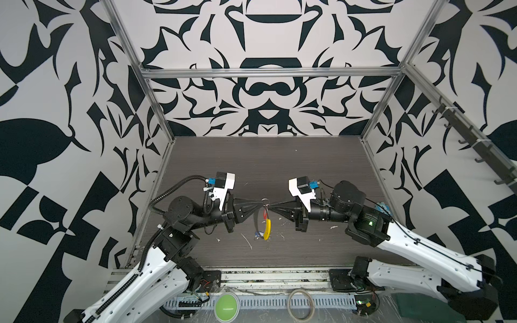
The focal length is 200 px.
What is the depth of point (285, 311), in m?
0.693
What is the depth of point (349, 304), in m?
0.715
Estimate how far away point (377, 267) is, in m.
0.629
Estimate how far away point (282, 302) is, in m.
0.714
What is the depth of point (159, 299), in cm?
54.7
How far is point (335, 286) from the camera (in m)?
0.740
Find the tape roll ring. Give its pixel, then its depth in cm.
(313, 306), 68.8 cm
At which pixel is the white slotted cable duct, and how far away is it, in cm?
(317, 300), 72.1 cm
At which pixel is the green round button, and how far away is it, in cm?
(226, 307), 68.9 cm
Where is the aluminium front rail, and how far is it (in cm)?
(251, 280), 76.2 cm
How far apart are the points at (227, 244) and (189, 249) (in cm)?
35.6
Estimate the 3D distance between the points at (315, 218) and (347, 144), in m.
0.846
